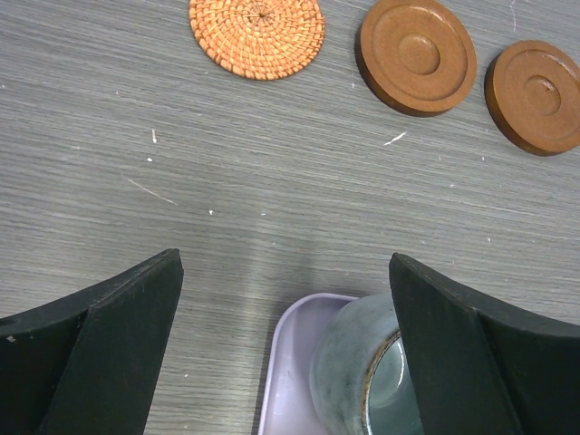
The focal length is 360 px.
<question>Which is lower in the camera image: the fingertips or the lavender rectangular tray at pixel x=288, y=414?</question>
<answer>The lavender rectangular tray at pixel x=288, y=414.</answer>
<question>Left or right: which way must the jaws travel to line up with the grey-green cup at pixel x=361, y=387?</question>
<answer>Right.</answer>
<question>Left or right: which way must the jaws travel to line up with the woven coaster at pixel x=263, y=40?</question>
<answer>Left.</answer>
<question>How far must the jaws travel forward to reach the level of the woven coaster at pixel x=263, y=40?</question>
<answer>19.9 cm.</answer>
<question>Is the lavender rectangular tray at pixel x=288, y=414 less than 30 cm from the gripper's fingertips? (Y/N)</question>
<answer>Y.</answer>
